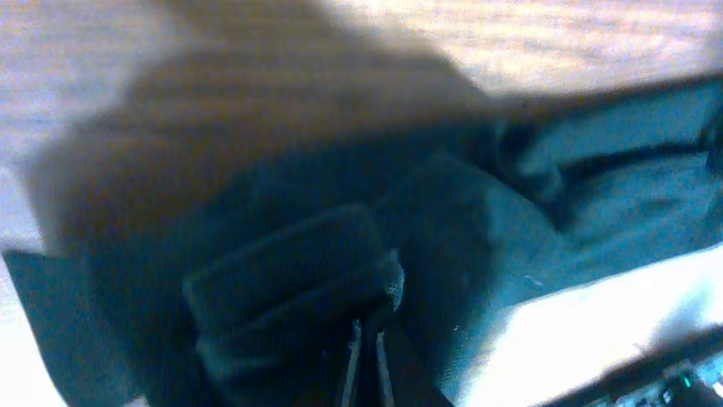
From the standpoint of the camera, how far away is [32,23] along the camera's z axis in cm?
15.2

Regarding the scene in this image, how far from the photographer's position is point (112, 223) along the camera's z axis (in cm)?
19.4

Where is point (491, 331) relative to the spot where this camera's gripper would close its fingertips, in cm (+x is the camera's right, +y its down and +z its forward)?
(11.8, 8.4, 24.2)

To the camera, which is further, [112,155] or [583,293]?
[583,293]

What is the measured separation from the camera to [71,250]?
7.59 inches

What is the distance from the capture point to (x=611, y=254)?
335mm

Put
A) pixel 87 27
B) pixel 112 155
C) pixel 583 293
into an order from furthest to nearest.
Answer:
pixel 583 293
pixel 112 155
pixel 87 27

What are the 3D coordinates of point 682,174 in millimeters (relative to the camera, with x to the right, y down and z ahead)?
(275, -25, 314)

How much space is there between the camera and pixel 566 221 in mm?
292

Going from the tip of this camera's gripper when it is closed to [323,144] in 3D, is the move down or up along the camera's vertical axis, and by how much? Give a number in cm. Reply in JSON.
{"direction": "up", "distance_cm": 6.8}

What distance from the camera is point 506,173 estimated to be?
26.1 centimetres

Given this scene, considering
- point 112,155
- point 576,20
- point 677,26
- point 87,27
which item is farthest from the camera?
point 677,26

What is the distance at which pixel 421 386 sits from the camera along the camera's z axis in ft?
0.200

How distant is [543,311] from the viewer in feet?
1.152

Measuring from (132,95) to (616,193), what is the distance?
33.9 centimetres

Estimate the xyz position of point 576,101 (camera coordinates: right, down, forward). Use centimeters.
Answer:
(15.1, -7.3, 25.9)

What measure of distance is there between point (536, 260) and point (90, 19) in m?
0.321

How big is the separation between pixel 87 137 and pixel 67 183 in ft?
0.088

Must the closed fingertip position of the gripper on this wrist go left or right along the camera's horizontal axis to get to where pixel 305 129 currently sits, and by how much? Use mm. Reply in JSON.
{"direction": "left", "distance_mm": 32}

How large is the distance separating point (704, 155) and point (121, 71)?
0.434m

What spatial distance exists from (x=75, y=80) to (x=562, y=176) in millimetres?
304

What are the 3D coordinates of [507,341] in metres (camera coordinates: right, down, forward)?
(0.138, 0.133, 0.352)

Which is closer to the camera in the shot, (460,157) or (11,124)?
(11,124)

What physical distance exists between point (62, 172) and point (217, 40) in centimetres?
9.9

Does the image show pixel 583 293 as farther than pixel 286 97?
Yes

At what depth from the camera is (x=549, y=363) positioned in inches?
15.52

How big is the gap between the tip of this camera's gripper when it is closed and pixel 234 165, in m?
0.139
